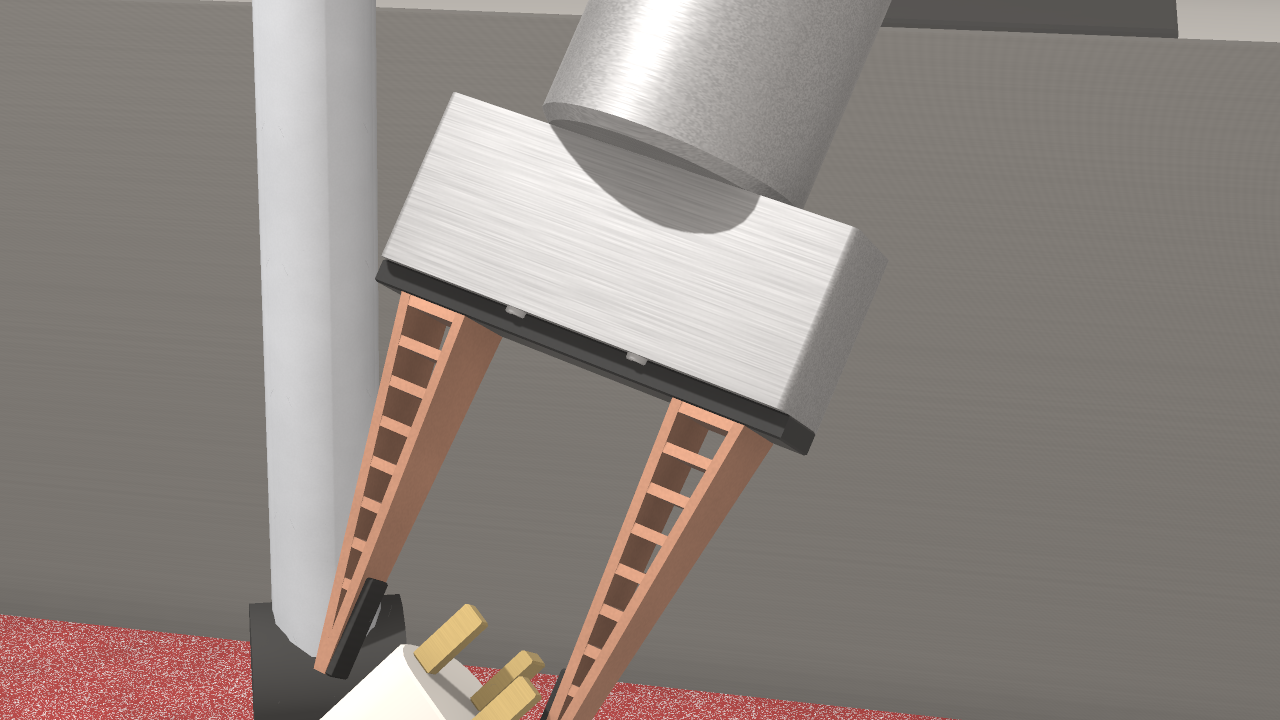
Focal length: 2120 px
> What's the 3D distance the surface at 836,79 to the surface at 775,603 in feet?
3.0 feet.
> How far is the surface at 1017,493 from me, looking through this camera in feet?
4.4 feet.
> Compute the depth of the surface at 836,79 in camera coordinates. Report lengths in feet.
1.6 feet.
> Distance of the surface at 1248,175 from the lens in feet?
4.1 feet.
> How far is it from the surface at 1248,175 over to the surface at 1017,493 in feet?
0.8 feet.
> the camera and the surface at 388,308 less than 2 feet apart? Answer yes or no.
No.
